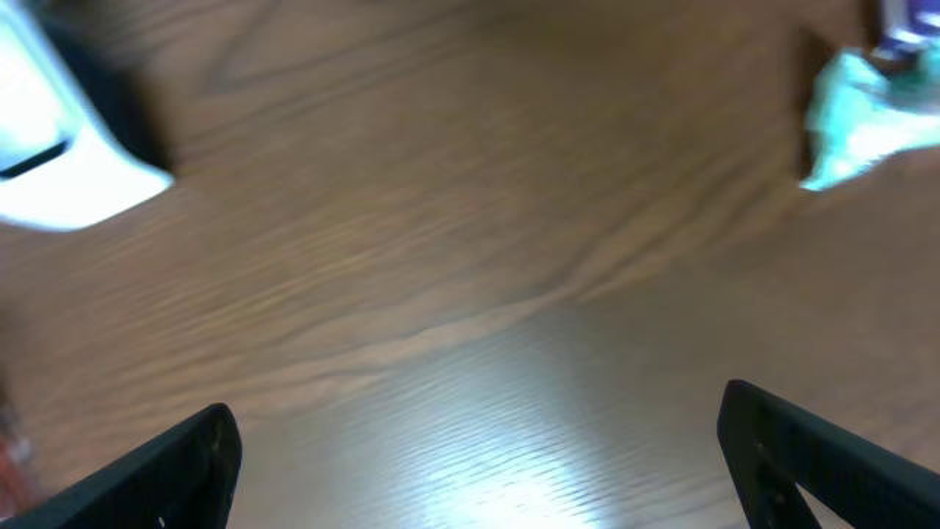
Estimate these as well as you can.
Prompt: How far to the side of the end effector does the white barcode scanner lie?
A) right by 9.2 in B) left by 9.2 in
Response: B

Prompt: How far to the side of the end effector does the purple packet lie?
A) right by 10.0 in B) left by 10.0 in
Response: A

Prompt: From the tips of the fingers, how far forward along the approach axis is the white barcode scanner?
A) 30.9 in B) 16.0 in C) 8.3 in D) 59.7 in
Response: C

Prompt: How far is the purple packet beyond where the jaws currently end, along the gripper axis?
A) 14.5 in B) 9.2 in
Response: B

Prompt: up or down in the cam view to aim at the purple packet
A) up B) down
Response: A

